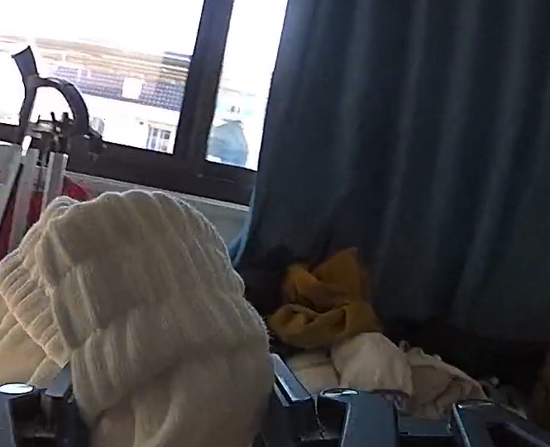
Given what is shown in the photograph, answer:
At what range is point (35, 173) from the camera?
4.032 ft

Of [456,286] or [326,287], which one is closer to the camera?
[326,287]

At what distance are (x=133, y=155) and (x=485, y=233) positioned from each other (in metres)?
0.96

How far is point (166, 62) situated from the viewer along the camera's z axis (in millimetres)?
1676

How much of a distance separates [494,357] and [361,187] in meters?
0.57

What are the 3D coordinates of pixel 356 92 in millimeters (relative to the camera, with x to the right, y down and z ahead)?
(199, -311, 1458)

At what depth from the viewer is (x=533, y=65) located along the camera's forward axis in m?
1.57

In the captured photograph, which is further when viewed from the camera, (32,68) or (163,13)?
(163,13)

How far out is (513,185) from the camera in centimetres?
159.3

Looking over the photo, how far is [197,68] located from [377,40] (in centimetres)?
50.5

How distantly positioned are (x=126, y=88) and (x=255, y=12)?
425 mm

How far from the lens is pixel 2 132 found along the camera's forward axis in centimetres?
150.5

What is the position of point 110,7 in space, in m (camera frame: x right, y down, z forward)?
(-0.455, -0.619, 1.638)

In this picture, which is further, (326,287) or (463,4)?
(463,4)

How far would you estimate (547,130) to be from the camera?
160.4 cm

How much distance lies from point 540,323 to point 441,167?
1.799 ft

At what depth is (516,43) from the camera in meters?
1.54

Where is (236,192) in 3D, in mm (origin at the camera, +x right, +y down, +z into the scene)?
(-101, -84, 1651)

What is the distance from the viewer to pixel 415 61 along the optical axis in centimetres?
150.3

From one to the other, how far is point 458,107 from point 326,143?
1.236 ft

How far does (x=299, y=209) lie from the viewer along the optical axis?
1.45 meters
